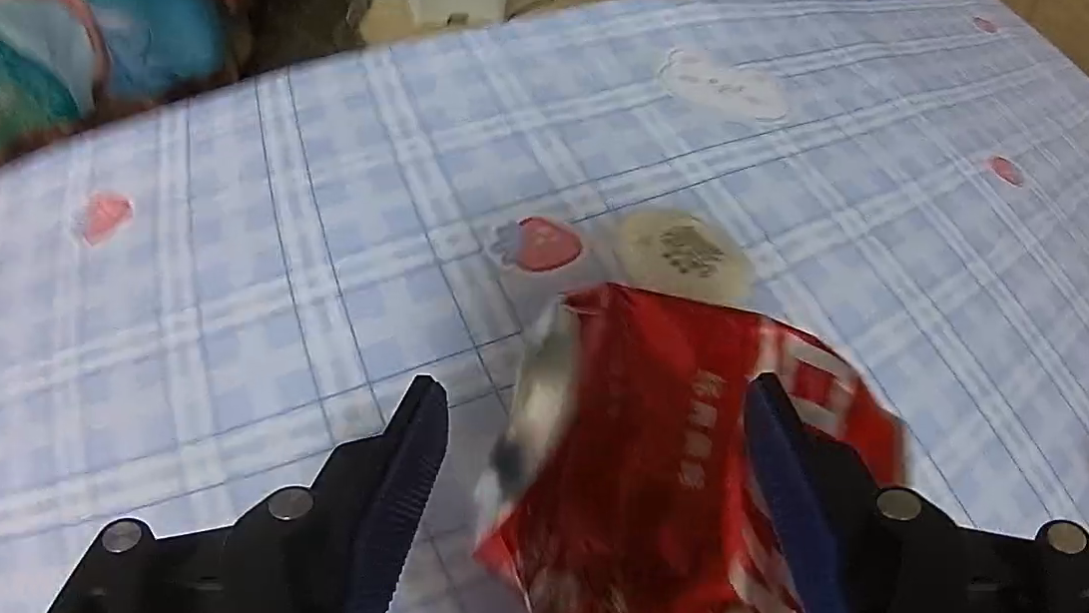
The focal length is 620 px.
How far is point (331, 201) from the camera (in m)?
0.214
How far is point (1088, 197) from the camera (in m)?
0.298
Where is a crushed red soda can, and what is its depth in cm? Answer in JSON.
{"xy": [621, 505], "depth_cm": 11.8}
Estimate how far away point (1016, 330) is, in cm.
21.9
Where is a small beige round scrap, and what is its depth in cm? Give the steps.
Position in the image: (676, 253)
Edges: (618, 239), (749, 269)
Size in pixels = √((749 − 618)² + (269 − 239)²) = 134 px
Real size ≈ 4.7 cm
Depth = focal length × real size / size in pixels = 620 × 4.7 / 134 = 21.7 cm
